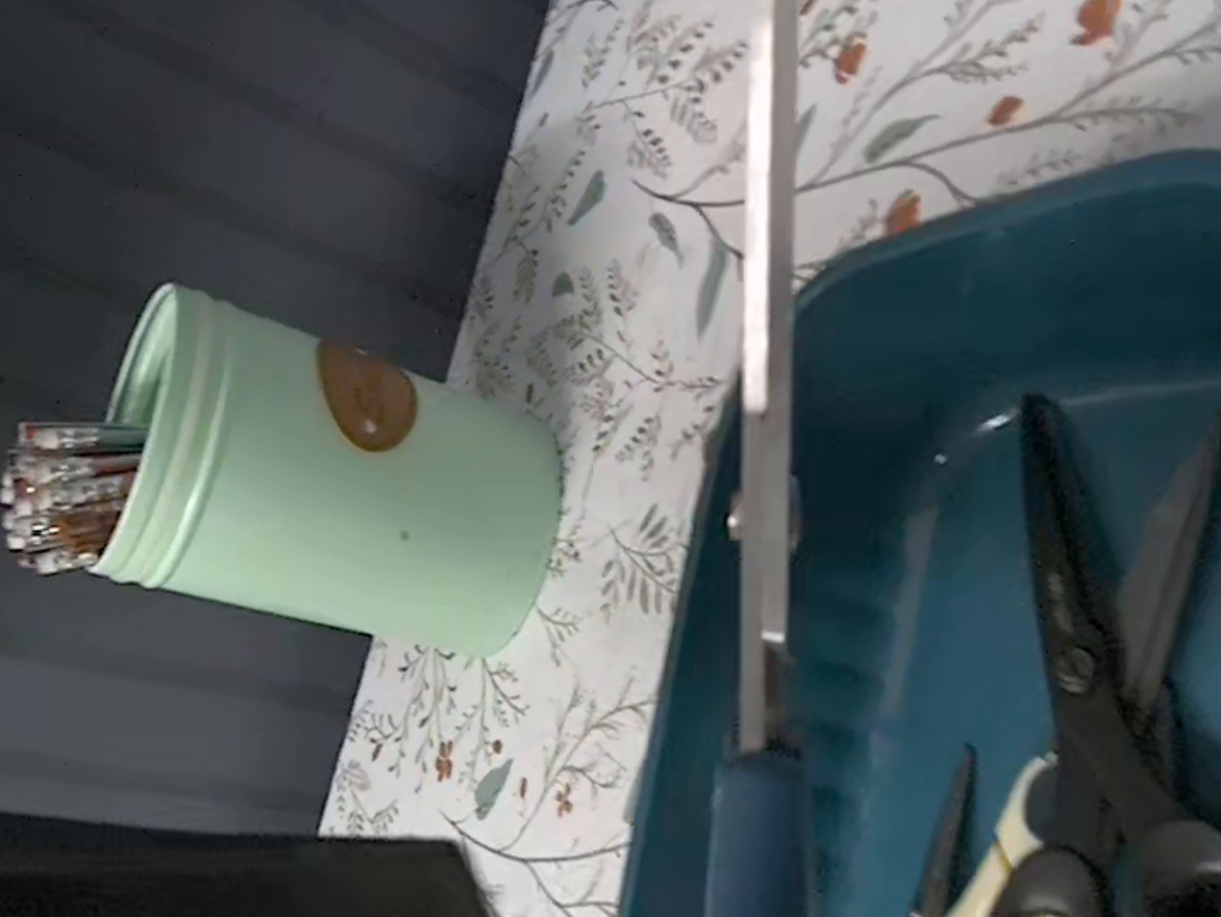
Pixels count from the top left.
What does the green cup measure lengthwise?
1. 30 centimetres 2. 8 centimetres 3. 15 centimetres
Answer:
3
